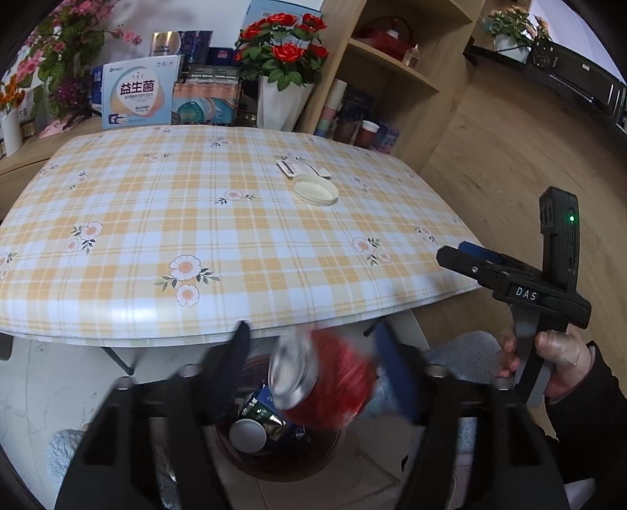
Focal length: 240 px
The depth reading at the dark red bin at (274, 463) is 39.9 centimetres.
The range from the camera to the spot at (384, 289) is 34.2 centimetres.
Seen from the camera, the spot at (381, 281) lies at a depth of 34.6 centimetres.
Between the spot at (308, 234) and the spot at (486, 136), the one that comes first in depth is the spot at (308, 234).
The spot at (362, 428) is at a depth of 64.1 centimetres.
